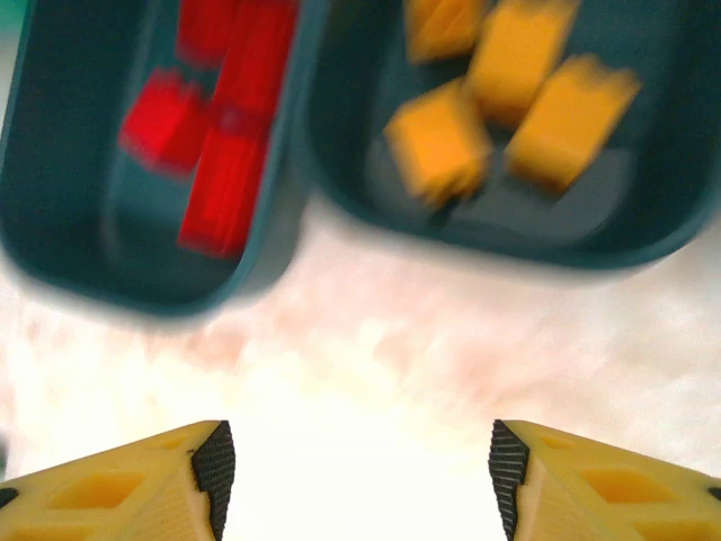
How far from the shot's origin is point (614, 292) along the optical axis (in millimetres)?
209

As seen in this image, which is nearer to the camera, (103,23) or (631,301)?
(631,301)

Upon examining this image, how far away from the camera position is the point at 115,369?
28.6 centimetres

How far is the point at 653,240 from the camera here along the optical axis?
154mm

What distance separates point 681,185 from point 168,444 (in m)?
0.189

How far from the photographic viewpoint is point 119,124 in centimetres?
28.5

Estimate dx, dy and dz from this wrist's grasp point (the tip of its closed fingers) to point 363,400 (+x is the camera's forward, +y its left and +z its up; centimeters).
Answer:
(14.6, -0.1, -3.2)

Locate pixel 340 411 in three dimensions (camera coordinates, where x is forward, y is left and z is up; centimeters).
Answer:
(24.3, 1.1, -7.5)

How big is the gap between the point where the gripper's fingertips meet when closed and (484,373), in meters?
0.145

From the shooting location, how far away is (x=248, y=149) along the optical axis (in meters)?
0.240

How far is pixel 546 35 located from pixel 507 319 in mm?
130

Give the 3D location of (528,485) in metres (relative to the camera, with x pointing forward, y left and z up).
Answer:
(0.075, -0.029, -0.036)

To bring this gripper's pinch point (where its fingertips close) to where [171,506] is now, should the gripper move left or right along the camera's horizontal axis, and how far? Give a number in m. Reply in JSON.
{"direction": "left", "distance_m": 0.029}

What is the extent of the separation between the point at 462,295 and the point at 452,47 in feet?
0.409

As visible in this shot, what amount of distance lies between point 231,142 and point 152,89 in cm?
5.6

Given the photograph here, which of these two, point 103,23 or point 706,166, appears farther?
point 103,23

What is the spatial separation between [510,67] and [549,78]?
0.056 feet

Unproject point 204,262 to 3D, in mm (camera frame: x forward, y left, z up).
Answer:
(266, 94, 8)

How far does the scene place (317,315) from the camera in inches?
9.82

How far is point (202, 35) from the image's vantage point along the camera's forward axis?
0.835 feet

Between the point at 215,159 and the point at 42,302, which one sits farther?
the point at 42,302

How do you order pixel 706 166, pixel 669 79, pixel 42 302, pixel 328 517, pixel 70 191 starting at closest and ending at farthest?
pixel 706 166 < pixel 669 79 < pixel 328 517 < pixel 70 191 < pixel 42 302

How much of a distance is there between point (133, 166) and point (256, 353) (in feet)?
0.485

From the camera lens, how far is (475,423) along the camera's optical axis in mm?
223

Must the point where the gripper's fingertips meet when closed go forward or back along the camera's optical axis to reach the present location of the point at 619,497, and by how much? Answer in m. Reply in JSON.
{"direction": "back", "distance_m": 0.023}

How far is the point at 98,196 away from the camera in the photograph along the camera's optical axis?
0.283 meters

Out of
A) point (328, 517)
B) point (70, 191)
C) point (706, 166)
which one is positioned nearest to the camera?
point (706, 166)
